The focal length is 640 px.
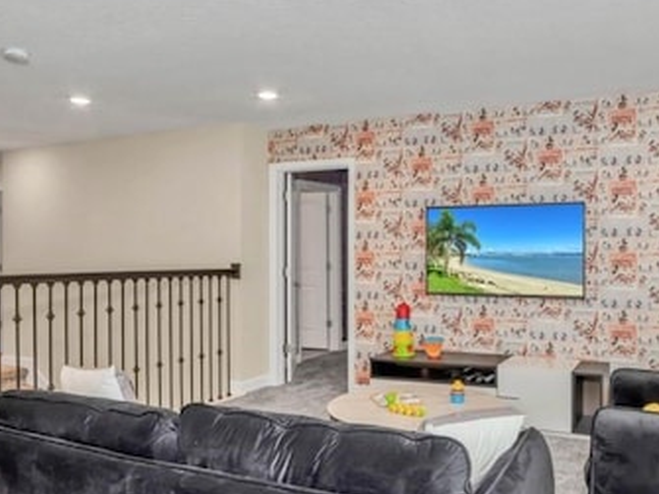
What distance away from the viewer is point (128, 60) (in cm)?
406

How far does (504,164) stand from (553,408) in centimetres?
192

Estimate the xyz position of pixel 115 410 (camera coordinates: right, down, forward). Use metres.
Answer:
(-0.66, 0.52, 2.11)

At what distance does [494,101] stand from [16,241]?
5327 mm

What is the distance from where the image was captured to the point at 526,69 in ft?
12.9

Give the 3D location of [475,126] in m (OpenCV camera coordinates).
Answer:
(1.18, -0.95, 5.07)

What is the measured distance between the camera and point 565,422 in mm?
4122

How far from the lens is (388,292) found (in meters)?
5.45

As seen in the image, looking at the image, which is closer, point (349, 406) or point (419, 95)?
point (349, 406)

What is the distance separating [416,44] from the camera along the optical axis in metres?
3.56

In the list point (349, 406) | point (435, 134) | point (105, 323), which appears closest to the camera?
point (349, 406)

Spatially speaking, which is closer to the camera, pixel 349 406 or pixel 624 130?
pixel 349 406

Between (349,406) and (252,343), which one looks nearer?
(349,406)

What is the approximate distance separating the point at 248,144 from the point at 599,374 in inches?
141

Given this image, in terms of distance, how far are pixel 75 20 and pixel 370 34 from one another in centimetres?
146

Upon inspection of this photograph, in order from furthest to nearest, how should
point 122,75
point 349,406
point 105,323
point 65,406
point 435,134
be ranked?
point 105,323 → point 435,134 → point 122,75 → point 349,406 → point 65,406

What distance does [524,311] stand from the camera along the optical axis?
4836mm

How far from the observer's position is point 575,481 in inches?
127

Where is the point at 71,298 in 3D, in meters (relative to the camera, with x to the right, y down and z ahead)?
(-2.40, 0.50, 6.46)

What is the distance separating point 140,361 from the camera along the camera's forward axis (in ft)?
20.4

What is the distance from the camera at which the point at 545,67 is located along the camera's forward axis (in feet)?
12.8

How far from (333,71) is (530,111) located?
1.65 meters

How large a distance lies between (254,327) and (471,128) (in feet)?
8.55
